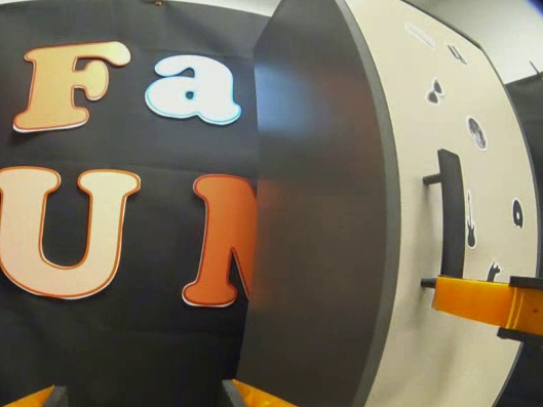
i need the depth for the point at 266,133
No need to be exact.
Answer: Around 0.58 m.
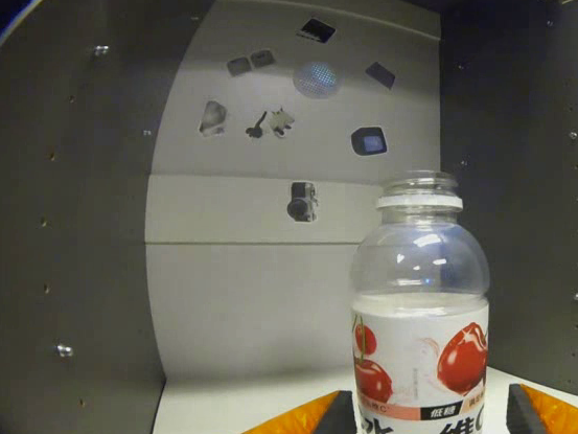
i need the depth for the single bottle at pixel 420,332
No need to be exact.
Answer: Around 0.11 m.
